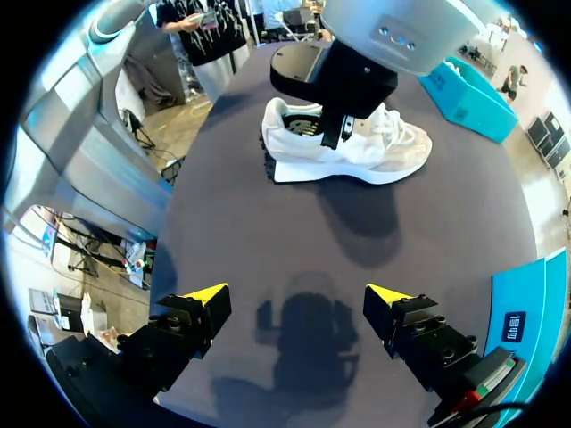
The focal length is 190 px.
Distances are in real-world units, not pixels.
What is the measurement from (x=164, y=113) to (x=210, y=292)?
2.926 m

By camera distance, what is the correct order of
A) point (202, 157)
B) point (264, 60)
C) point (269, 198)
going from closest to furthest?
point (269, 198)
point (202, 157)
point (264, 60)

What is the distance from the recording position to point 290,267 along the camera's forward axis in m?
0.250

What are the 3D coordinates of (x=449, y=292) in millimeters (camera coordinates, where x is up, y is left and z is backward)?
(-116, -241, -210)

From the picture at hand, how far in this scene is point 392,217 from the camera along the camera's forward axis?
0.862ft

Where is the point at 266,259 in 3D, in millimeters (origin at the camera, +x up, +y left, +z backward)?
(-56, 45, -258)

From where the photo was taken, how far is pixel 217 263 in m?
0.260

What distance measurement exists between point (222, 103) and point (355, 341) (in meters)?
0.592

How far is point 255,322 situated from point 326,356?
0.359 feet

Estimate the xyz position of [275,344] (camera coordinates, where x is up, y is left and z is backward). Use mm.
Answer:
(-171, 31, -213)

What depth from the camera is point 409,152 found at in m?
0.240

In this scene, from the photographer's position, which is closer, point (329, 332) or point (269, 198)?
point (329, 332)

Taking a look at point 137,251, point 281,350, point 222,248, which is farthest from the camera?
point 137,251

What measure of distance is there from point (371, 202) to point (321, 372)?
26.2 centimetres

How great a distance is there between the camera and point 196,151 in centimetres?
34.9

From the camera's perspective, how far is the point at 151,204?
52.1cm

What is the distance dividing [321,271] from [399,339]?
185mm

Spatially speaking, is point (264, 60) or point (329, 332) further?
point (264, 60)

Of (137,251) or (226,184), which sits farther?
(137,251)

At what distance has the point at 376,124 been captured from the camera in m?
0.219

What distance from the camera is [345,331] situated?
0.699ft

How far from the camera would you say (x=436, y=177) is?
0.918ft

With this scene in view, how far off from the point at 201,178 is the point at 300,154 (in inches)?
7.97
